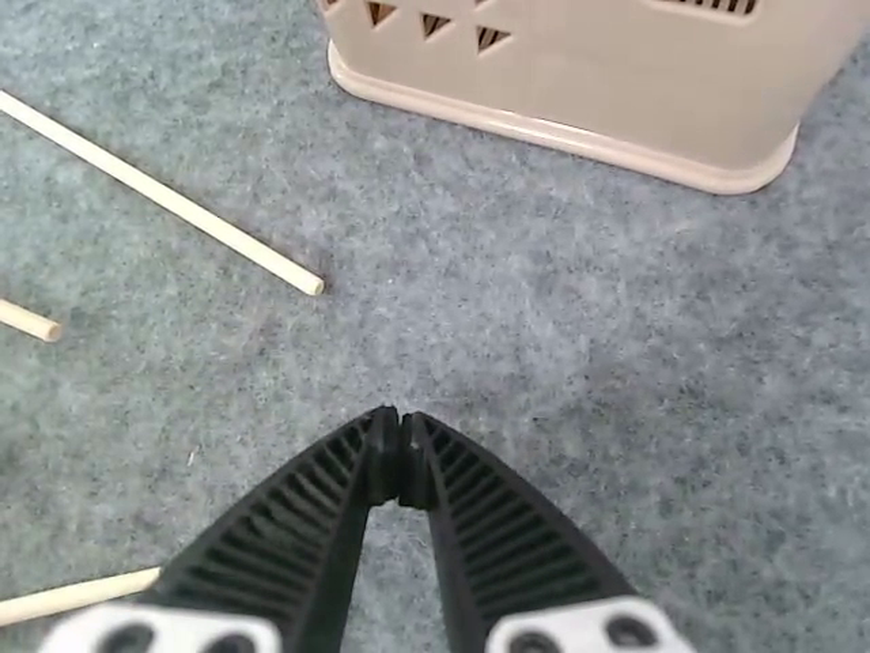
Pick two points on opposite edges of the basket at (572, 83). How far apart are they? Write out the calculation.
Physical size ≈ 12.8 cm
Edge pixels: (358, 97), (814, 97)
Apparent size = 814 - 358 = 456 px
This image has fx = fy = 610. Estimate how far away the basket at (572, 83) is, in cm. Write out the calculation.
Distance from the camera = focal length · physical size / apparent size = 610 · 12.8 / 456 = 17.1 cm
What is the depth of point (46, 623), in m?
0.154
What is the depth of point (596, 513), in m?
0.150
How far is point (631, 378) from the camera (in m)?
0.161
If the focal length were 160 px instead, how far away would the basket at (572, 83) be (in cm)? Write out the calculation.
Distance from the camera = focal length · physical size / apparent size = 160 · 12.8 / 456 = 4.5 cm
